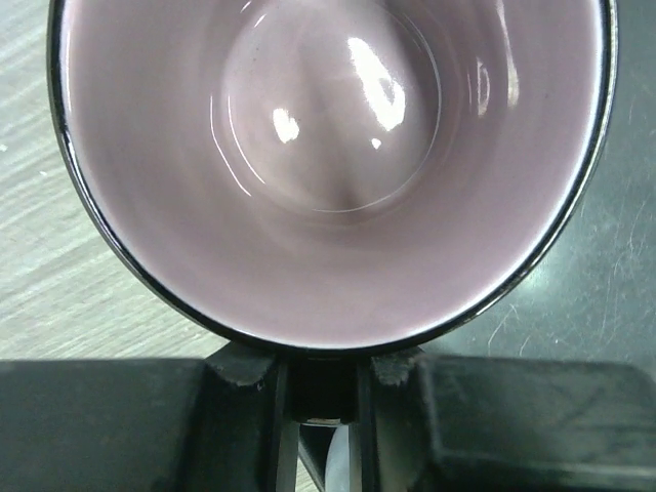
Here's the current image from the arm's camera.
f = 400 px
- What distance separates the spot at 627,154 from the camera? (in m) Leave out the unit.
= 0.208
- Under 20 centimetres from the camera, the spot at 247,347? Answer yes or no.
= Yes
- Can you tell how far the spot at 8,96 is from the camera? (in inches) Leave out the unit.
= 7.7
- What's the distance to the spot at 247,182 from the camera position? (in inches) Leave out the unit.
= 5.3
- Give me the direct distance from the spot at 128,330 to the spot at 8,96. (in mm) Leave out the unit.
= 130
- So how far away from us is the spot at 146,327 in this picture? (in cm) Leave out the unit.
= 21.5
